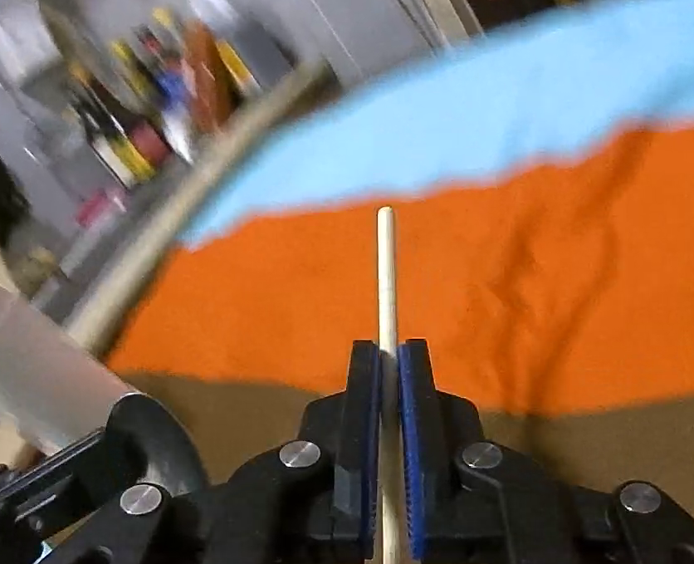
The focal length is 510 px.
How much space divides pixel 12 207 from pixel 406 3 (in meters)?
0.832

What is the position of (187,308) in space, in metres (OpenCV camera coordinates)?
(-0.126, 0.023, 0.389)

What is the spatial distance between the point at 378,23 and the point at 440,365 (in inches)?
27.55

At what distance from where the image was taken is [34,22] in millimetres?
838

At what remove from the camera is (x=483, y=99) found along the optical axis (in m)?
0.327

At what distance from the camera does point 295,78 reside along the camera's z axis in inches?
32.09

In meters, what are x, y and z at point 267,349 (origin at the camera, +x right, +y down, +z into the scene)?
(-0.045, 0.039, 0.288)

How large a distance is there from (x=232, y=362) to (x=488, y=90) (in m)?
0.248

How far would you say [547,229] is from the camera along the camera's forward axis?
22.5cm

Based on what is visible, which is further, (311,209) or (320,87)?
(320,87)

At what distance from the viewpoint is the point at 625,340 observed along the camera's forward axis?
0.164 meters

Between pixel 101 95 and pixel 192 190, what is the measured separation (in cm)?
38.5

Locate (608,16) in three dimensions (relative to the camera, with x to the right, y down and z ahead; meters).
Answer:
(0.182, -0.182, 0.287)

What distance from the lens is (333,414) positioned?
3.84 inches

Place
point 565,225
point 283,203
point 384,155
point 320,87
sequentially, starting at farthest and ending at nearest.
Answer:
1. point 320,87
2. point 283,203
3. point 384,155
4. point 565,225

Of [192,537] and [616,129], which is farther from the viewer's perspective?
[616,129]

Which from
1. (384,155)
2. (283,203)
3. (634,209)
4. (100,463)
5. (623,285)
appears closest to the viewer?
(100,463)

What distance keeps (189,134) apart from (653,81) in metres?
0.796

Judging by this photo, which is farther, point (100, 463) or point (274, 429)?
point (274, 429)

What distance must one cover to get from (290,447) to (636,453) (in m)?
0.109

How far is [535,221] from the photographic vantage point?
0.233m

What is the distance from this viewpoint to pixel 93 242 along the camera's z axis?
89.4 centimetres

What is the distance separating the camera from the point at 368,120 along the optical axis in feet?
1.324
